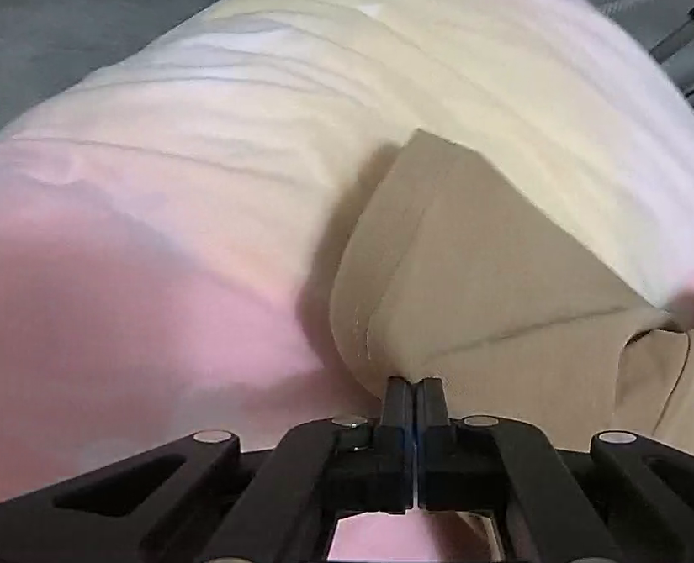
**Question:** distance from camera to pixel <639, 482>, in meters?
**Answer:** 0.077 meters

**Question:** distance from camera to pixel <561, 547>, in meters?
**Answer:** 0.064 meters

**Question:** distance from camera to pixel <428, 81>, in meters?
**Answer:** 0.300 meters

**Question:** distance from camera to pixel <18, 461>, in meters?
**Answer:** 0.161 meters

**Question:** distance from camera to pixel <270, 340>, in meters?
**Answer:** 0.212 meters

